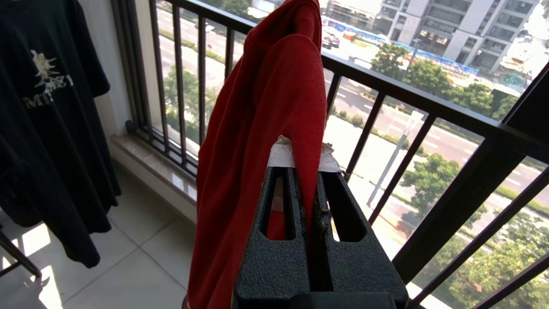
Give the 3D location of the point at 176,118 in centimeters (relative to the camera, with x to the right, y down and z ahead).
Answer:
(-46.9, -16.9, 142.2)

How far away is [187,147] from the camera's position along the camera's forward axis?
1448 mm

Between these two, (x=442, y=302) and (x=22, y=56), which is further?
(x=442, y=302)

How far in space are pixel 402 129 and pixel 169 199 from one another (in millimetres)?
1252

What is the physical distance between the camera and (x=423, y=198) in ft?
2.845

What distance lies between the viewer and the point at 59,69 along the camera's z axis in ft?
2.222

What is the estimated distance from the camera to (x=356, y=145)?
891mm

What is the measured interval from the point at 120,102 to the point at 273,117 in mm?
1594

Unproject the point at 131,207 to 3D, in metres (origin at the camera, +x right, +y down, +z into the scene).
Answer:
(-0.808, 0.298, 1.676)

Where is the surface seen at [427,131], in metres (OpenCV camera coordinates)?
(0.391, -0.059, 0.755)

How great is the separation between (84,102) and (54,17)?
0.699 feet

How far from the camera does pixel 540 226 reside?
69.5 cm

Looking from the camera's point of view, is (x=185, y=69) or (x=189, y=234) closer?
(x=185, y=69)

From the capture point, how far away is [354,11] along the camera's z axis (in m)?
0.698

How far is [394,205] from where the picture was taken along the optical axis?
93.2cm

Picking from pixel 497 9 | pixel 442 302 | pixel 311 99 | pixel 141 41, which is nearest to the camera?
pixel 311 99

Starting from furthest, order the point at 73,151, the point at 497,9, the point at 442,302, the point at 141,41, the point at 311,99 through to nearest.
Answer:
the point at 141,41 → the point at 442,302 → the point at 73,151 → the point at 497,9 → the point at 311,99

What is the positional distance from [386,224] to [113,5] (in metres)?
1.401

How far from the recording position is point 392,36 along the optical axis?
0.676 m

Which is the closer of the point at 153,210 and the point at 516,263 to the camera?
the point at 516,263

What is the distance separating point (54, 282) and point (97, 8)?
119.7 centimetres

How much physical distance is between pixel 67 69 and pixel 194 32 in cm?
48.4

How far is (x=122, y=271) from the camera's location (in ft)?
4.501
